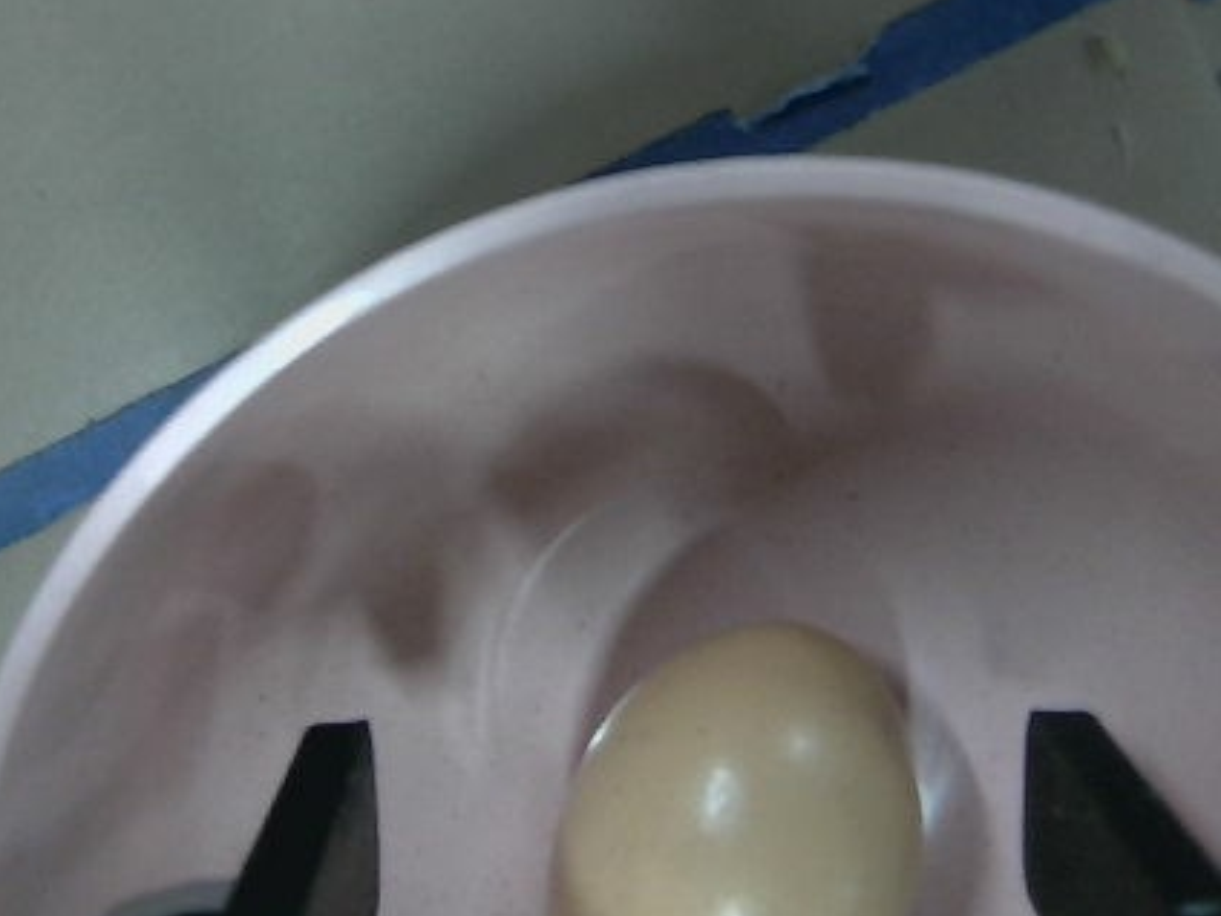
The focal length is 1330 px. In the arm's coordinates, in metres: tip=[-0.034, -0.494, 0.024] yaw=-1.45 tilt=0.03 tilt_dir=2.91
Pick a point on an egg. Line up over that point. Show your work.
Egg: at (738, 839)
Going straight down, the gripper lands at: (692, 776)
Gap right in the picture ≈ 0.006 m
Gap up in the picture ≈ -0.004 m
Picture right, in the arm's axes = (cos(yaw), sin(yaw)) = (cos(-1.45), sin(-1.45)) = (0.121, -0.993)
Picture up, in the arm's axes = (-sin(yaw), cos(yaw)) = (0.993, 0.121)
Move = gap right × picture right + gap up × picture up = 0.006 × (0.121, -0.993) + (-0.004) × (0.993, 0.121) = (-0.003, -0.006) m
New position = tip + move = (-0.034, -0.494) + (-0.003, -0.006) = (-0.037, -0.500) m
Distance to move = √((-0.003)² + (-0.006)²) = 0.007 m
Lined up before moving (within 0.02 m)? 0.007 < 0.02, so yes
